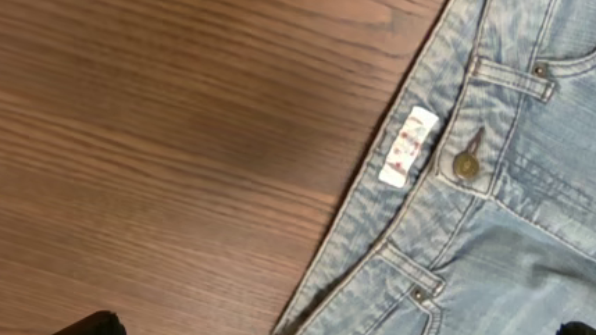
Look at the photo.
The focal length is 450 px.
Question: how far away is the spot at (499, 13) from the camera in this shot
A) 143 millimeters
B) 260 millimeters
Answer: B) 260 millimeters

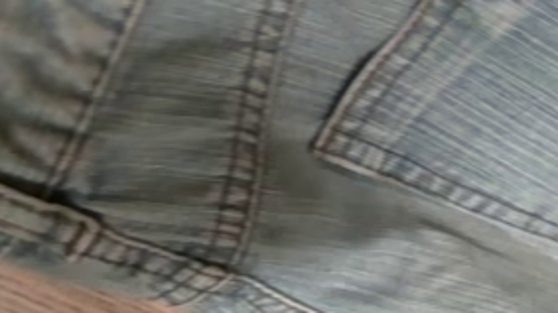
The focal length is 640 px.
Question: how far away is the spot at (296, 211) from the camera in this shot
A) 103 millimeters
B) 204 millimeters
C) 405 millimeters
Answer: B) 204 millimeters

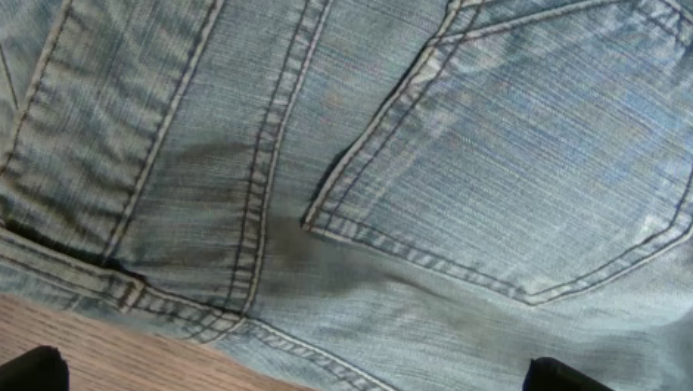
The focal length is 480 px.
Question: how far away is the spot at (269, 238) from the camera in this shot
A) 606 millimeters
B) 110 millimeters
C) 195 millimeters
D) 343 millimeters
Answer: C) 195 millimeters

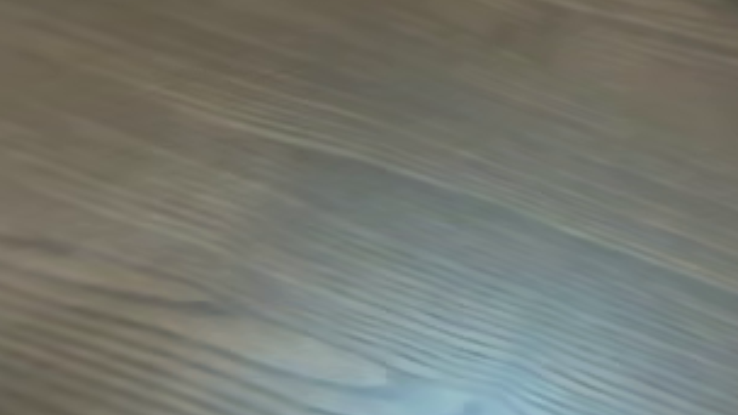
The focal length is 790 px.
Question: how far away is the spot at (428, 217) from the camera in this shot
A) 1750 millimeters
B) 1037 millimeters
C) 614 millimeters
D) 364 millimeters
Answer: D) 364 millimeters

